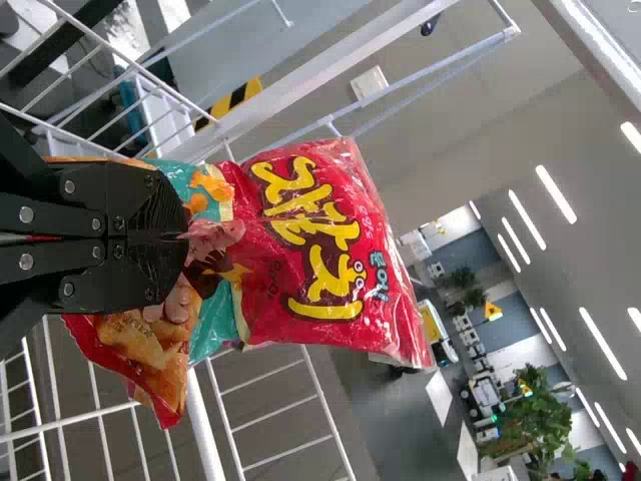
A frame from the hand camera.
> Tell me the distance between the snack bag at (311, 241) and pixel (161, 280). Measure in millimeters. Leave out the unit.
79
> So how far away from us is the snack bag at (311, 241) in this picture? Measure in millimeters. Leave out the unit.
214
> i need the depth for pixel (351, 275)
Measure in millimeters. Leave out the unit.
219
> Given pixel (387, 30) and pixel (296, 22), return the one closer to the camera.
pixel (387, 30)
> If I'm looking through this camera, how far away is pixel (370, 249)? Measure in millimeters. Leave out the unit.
231
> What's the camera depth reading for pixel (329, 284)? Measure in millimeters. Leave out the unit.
211
